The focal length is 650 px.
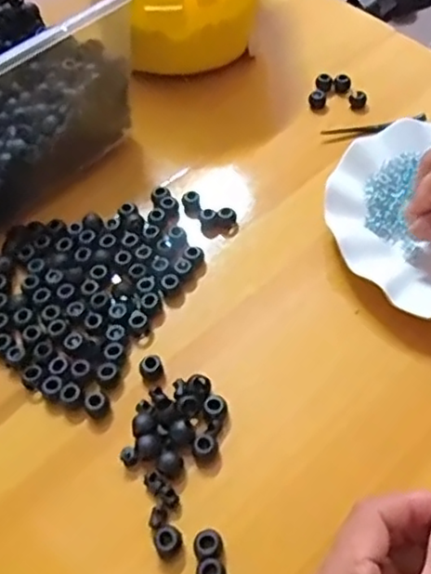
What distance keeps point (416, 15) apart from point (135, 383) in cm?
139.2

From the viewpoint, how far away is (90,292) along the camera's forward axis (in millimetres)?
450

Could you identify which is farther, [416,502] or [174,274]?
[174,274]

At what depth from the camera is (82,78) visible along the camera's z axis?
490mm

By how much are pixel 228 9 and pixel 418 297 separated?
0.286 metres

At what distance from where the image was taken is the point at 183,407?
0.397 m

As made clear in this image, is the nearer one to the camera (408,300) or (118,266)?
(408,300)

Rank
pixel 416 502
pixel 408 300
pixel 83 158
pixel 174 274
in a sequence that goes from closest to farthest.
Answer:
pixel 416 502 → pixel 408 300 → pixel 174 274 → pixel 83 158

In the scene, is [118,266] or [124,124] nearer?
[118,266]

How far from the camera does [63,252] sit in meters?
0.473

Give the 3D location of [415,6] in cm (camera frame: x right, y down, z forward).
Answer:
(47.5, -66.6, 146.7)

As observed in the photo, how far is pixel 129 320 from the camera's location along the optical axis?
1.425 feet

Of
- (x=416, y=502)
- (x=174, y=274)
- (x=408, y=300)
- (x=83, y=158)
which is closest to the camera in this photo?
(x=416, y=502)

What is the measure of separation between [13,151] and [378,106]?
0.360 m

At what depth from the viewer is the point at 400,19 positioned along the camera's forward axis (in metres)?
1.476

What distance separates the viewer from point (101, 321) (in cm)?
43.6

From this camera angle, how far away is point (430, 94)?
596mm

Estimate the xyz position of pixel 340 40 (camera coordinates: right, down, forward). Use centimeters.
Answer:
(12.5, -24.8, 62.9)

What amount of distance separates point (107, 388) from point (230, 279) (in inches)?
4.46

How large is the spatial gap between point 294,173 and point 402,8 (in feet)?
3.837

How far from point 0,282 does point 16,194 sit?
0.220 feet

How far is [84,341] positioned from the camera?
0.429m

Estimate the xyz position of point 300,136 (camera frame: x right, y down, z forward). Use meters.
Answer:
(0.072, -0.128, 0.539)
